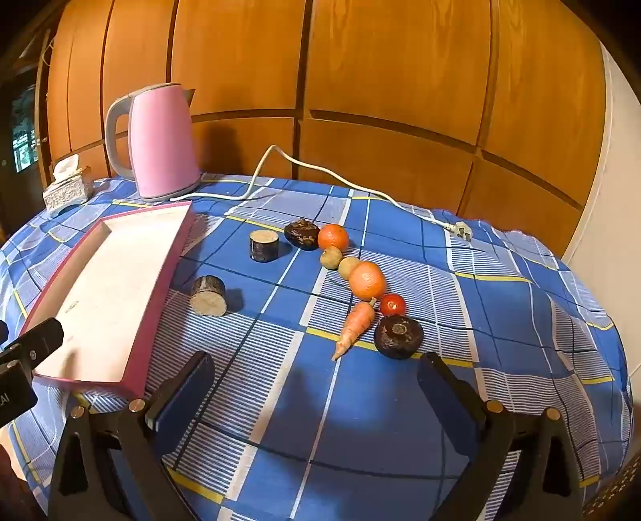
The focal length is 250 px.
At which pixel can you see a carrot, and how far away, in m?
(357,327), 0.206 m

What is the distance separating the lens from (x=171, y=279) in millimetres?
235

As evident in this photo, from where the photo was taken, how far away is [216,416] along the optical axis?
14.1 cm

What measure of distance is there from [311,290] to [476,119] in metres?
0.48

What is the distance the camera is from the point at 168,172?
380 millimetres

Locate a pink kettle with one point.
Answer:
[160, 144]

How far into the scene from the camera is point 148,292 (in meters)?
0.22

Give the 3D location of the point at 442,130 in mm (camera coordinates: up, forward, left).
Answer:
(301, 380, -257)

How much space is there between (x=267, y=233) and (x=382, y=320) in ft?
0.55

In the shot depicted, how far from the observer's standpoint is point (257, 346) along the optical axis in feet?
0.64

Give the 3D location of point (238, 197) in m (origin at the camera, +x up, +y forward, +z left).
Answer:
(0.148, 0.410, 0.137)

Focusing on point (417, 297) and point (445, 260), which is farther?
point (445, 260)

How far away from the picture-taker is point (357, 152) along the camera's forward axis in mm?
460

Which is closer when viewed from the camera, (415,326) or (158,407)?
(158,407)

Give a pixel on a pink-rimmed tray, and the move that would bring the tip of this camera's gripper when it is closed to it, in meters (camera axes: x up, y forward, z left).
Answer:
[160,289], offset (0.028, 0.072, 0.147)

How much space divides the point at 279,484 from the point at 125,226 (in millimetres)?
418

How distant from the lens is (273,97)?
41.6cm

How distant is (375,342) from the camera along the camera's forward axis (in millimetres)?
200

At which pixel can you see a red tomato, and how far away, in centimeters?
(393, 305), 22.2 centimeters

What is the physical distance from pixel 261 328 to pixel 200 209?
26.8cm

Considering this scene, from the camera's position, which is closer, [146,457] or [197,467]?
[146,457]
